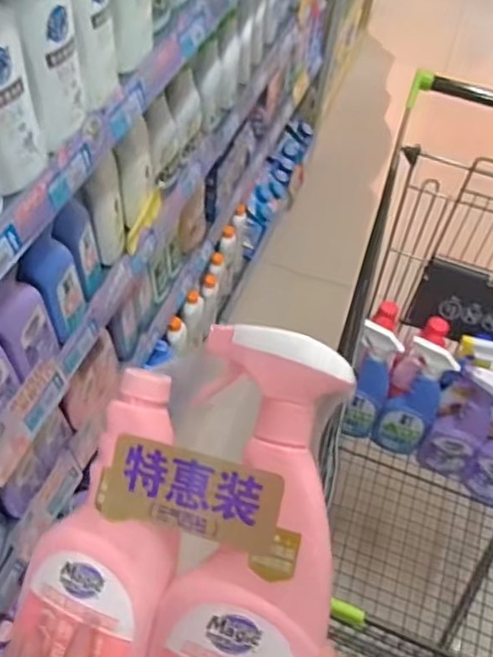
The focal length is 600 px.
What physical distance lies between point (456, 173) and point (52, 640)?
1025 mm

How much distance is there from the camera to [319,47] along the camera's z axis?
7.279 feet

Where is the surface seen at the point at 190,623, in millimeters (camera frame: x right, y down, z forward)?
(-31, 166, 330)

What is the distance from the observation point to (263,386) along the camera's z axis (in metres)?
0.335

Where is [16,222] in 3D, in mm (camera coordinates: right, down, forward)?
(-273, -125, 708)

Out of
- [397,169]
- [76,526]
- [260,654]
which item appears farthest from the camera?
[397,169]

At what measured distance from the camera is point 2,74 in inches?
24.69

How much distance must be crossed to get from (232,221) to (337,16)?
3.209ft

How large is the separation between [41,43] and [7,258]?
0.241m

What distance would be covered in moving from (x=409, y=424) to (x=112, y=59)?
0.842 metres

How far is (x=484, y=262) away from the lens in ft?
3.859

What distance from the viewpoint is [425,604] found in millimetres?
1063

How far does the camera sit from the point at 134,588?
372mm

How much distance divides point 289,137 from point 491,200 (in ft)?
4.583

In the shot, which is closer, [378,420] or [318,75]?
[378,420]

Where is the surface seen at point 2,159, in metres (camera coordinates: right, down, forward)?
(-0.273, -0.189, 0.671)

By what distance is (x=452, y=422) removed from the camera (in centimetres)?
117.3

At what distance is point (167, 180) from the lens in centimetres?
121.9

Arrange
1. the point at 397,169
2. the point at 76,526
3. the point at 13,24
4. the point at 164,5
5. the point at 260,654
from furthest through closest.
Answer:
the point at 397,169 → the point at 164,5 → the point at 13,24 → the point at 76,526 → the point at 260,654

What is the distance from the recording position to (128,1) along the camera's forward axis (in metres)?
0.822

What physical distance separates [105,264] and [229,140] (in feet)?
1.771

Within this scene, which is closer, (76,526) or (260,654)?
(260,654)

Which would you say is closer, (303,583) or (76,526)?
(303,583)
